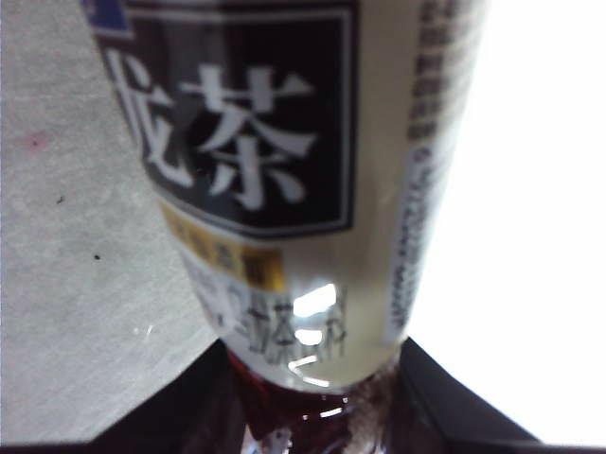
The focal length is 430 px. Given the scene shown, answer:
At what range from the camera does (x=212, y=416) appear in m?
0.08

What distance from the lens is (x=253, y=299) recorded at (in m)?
0.07

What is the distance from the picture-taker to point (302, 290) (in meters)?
0.06

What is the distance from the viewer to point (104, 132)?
0.24 metres

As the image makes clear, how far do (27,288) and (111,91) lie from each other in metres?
0.13

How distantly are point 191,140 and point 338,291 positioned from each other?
0.101 ft

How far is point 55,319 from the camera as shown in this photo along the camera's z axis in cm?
28.0

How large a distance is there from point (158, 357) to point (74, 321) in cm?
11.5

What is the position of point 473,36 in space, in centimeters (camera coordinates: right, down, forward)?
(10.2, -11.9, 26.9)

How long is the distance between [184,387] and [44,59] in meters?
0.19

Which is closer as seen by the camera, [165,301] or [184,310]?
[165,301]

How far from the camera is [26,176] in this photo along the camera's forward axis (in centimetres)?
22.1

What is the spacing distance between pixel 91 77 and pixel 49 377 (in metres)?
0.21

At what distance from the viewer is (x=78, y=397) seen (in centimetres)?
33.5

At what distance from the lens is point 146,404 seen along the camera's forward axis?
0.251ft

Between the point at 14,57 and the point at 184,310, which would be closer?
the point at 14,57

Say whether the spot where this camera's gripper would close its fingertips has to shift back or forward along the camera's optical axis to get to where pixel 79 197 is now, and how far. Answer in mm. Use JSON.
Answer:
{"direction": "forward", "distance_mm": 127}

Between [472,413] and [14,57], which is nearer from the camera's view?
[472,413]

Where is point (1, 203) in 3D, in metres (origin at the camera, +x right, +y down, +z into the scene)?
(-0.157, -0.011, 0.218)

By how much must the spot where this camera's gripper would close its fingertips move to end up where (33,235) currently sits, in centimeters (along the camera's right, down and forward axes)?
(-15.6, -2.4, 11.7)

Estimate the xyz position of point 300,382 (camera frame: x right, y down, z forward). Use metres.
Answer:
(-0.002, 0.028, 0.077)

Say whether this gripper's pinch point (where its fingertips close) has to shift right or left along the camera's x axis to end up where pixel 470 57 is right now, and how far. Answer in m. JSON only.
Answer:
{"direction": "right", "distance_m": 0.102}

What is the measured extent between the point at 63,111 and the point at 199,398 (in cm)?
19.7

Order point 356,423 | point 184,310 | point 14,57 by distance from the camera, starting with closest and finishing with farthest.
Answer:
point 356,423
point 14,57
point 184,310

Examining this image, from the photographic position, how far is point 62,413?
0.33 metres

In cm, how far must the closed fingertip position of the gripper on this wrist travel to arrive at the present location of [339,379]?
4.5

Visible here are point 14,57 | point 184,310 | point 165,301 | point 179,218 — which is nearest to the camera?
point 179,218
